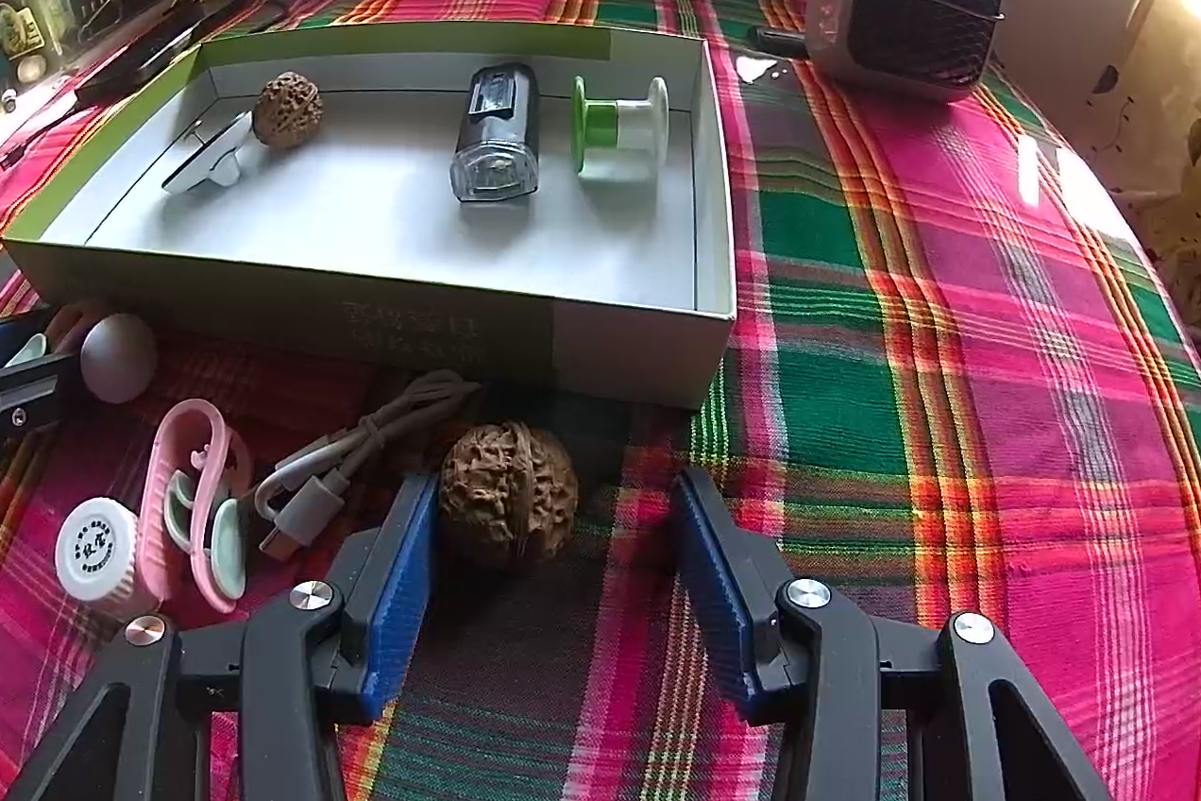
Question: Is the walnut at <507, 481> less than 0.01 metres wide from edge to edge?
Answer: no

Question: When the walnut is moved to the white cap at <97, 536>, does it go right or left in the photo?
Answer: left

